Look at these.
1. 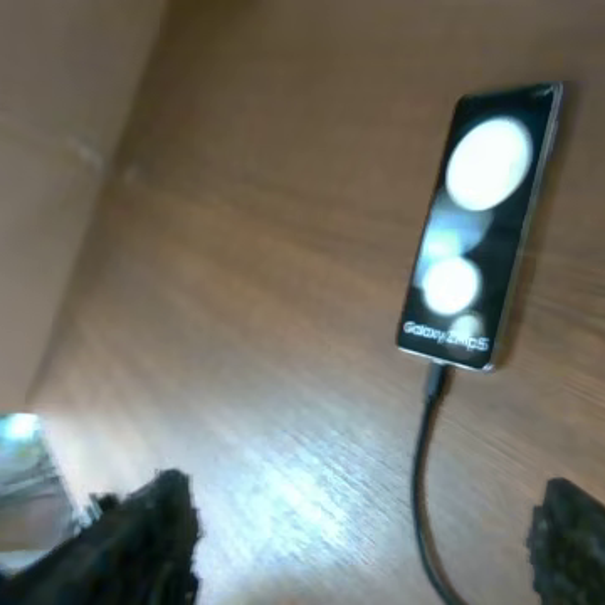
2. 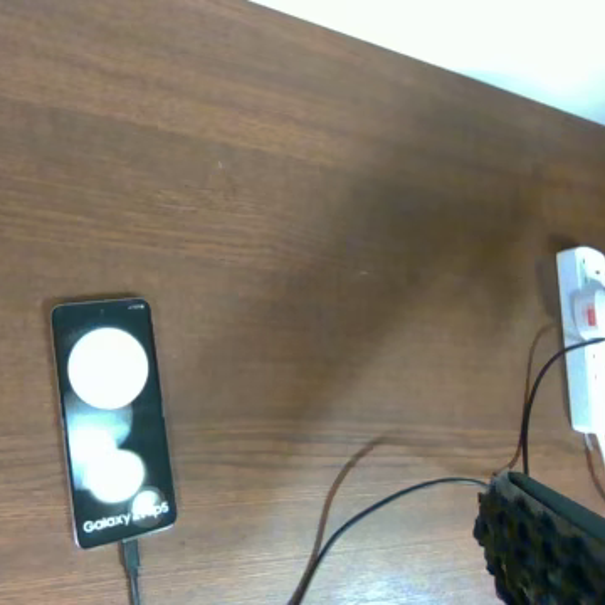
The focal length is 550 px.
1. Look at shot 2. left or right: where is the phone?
Left
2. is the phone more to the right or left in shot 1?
Right
